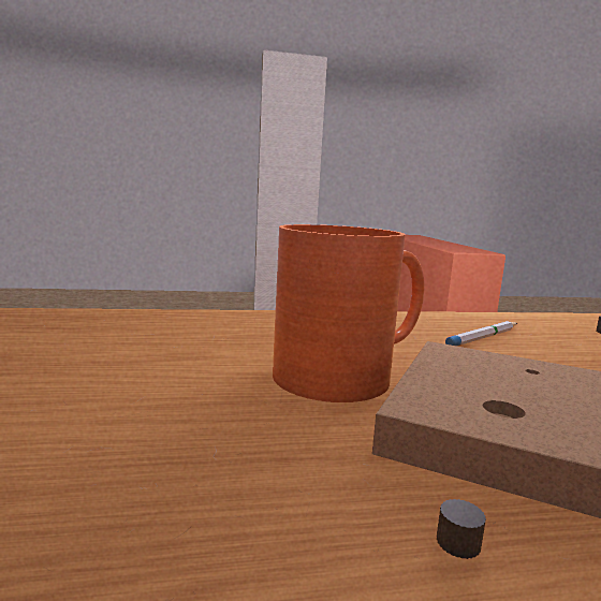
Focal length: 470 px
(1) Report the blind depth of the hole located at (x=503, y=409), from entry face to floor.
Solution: 0.8cm
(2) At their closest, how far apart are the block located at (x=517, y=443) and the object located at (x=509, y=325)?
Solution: 7.0cm
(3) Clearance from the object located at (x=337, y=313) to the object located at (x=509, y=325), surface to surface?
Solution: 8.0cm
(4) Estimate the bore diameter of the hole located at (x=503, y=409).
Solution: 2.3cm
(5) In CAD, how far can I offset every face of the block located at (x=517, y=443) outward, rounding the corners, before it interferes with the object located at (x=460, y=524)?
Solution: 3.9cm
